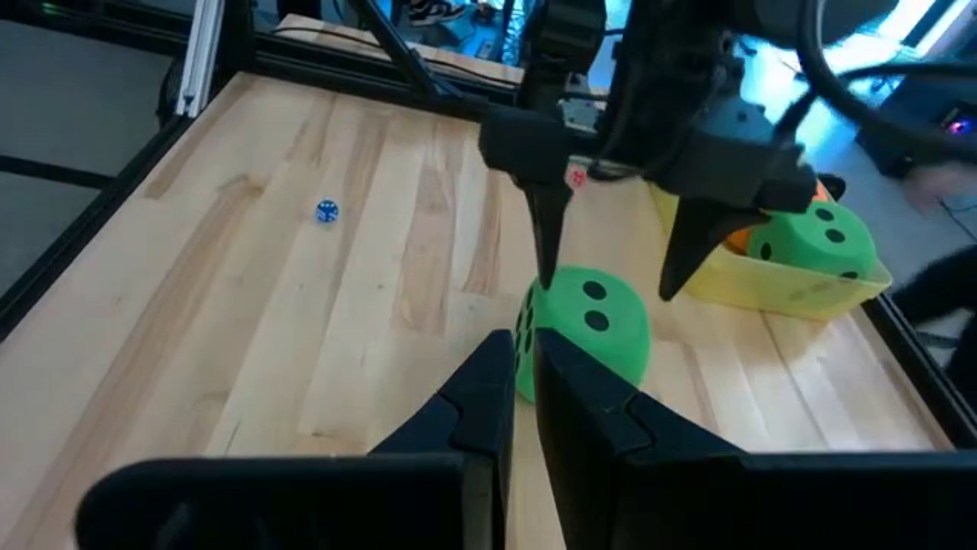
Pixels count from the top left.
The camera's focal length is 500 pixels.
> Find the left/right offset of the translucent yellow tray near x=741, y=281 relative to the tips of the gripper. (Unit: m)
right: 0.22
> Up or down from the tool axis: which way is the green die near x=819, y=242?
down
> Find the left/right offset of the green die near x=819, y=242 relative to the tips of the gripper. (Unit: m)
right: 0.28
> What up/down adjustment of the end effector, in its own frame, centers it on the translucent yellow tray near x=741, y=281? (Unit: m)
down: 0.11
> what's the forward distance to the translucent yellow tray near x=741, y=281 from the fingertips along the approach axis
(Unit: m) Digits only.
0.33
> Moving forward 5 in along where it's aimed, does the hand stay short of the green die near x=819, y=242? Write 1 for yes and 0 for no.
1
